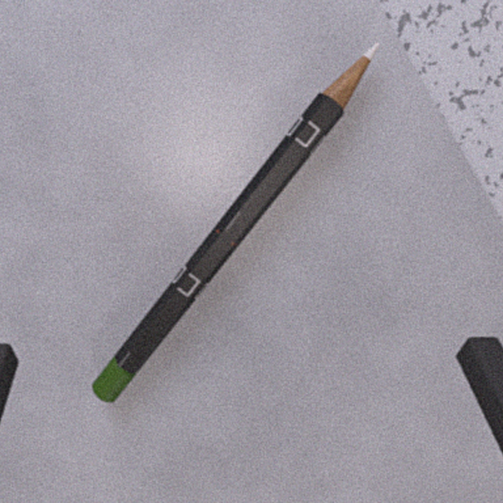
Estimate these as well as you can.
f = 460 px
If the hand keeps moving straight where it points, how far until the fingertips are level with the pencil at column 231, row 231?
Answer:
About 1.9 inches.
Guess how far the spot at column 37, row 181 is from the lens.
Answer:
About 6.0 inches.
how far in front of the tool tip is the spot at column 16, row 38, along the approach
Answer:
About 3.5 inches.
Work out how far left or right the spot at column 16, row 38 is from the claw.
Answer:
Left: 2.5 inches.
You're trying to reach the spot at column 397, row 466. Move left or right?
Answer:
Right.
